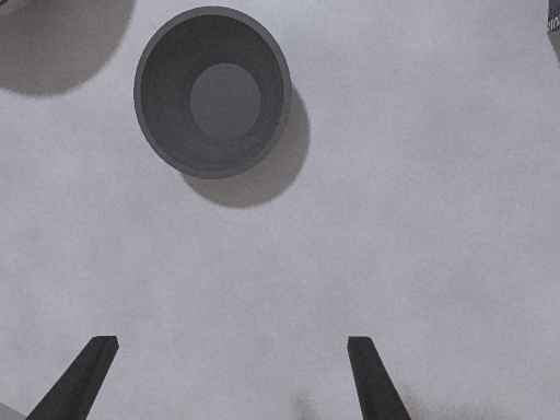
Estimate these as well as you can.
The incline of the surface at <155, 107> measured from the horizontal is 55°.
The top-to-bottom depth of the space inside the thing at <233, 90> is 0.03 m.
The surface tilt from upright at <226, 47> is 41°.
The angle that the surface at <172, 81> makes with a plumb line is 40°.
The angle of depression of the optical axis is 76°.
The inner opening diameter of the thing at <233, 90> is 0.09 m.
